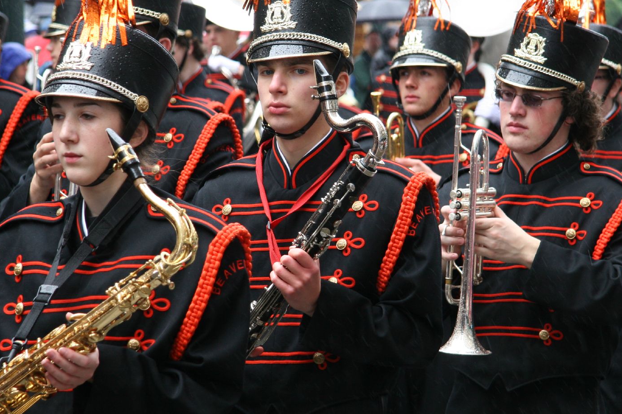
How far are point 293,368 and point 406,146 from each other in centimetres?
617

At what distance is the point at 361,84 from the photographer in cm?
3418

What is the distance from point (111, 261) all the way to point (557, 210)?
3070 millimetres

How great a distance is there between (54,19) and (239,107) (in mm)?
1407

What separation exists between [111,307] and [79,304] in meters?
0.40

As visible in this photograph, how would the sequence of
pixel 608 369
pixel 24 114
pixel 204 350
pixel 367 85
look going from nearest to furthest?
pixel 204 350
pixel 608 369
pixel 24 114
pixel 367 85

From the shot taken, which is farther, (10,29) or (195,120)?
(10,29)

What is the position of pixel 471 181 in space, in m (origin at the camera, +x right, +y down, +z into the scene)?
(0.61, -0.10, 9.02)

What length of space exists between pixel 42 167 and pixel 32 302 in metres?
3.40

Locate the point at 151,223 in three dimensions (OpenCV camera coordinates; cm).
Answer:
(-47, 5, 691)

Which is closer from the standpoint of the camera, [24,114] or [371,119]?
[371,119]

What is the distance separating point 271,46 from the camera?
27.0 ft

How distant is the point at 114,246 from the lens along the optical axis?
22.6 feet

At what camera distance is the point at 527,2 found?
10.2 m

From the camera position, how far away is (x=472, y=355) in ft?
28.9

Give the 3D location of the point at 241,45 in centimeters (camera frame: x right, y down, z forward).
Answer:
(-65, -151, 2199)

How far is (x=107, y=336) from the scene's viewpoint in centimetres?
666

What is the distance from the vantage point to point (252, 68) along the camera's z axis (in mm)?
8543

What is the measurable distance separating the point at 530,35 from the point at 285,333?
7.77ft

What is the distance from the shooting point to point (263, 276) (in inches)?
319

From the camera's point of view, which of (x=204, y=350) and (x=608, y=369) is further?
(x=608, y=369)

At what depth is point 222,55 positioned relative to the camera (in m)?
20.2

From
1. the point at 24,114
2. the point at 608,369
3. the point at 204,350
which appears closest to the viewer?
the point at 204,350
